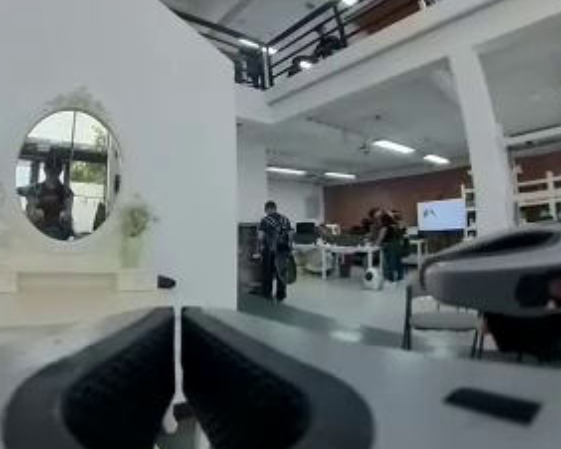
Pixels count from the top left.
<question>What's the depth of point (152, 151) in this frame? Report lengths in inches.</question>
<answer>49 in</answer>
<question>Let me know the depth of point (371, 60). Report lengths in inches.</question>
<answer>114 in</answer>
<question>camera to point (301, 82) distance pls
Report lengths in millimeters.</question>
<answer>3494 mm</answer>
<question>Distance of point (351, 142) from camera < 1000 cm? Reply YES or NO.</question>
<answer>YES</answer>
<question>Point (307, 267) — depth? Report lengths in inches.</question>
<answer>279 in</answer>
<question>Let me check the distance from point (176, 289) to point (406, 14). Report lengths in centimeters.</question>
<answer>333 cm</answer>
